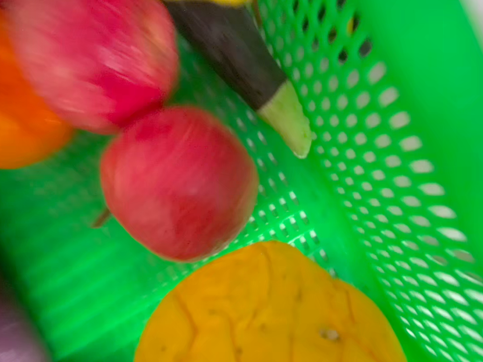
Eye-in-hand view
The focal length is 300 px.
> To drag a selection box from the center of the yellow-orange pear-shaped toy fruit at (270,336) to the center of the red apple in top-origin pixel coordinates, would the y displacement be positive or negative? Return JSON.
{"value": "negative"}
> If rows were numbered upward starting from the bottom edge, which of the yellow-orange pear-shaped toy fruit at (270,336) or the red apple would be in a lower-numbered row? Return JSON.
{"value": "the yellow-orange pear-shaped toy fruit"}
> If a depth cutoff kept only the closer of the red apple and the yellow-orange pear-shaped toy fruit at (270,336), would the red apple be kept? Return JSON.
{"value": "no"}
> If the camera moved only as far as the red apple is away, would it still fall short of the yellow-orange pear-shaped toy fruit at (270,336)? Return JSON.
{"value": "no"}
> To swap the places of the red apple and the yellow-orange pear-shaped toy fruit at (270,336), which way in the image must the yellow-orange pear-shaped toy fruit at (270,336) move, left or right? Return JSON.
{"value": "left"}
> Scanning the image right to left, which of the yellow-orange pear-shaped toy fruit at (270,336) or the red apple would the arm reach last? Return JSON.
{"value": "the red apple"}
